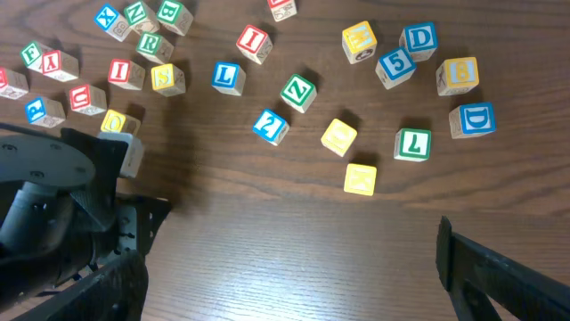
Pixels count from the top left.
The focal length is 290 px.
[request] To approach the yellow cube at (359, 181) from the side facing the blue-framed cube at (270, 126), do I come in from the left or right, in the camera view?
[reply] Left
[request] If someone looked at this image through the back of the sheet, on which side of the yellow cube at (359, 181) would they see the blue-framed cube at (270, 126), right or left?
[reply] Right
